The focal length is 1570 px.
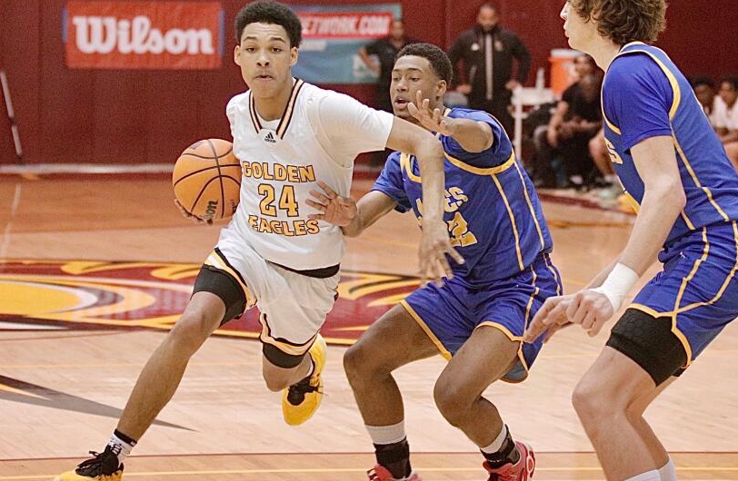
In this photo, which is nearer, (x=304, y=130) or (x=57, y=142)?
(x=304, y=130)

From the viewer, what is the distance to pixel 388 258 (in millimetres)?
12297

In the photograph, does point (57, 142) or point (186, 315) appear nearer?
point (186, 315)

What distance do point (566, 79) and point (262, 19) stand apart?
14024 mm

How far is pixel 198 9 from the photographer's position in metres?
20.2

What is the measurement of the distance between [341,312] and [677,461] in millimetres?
3827

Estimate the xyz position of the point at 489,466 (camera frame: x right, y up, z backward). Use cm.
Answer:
(39, -74, -510)

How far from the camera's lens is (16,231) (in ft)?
45.1

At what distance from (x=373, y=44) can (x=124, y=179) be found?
3.59 meters

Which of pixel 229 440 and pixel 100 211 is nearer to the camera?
pixel 229 440

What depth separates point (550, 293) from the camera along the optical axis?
17.2 ft

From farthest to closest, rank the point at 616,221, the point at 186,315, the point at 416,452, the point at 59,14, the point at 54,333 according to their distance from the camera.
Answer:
the point at 59,14 > the point at 616,221 > the point at 54,333 > the point at 416,452 > the point at 186,315

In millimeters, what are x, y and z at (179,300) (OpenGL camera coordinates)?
(-1214, -388, -10115)

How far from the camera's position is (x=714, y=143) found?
4.30 meters

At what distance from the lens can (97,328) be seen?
9.12 metres

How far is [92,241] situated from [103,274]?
77.3 inches

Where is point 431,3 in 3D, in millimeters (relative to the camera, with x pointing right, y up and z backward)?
(822, 3135, -20750)

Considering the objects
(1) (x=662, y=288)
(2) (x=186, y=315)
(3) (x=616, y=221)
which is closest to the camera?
(1) (x=662, y=288)

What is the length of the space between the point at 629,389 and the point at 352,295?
625 centimetres

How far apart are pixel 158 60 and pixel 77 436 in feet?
46.9

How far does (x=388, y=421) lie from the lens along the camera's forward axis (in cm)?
526

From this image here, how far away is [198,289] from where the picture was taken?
5.33m

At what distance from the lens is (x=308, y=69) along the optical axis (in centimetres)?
2052
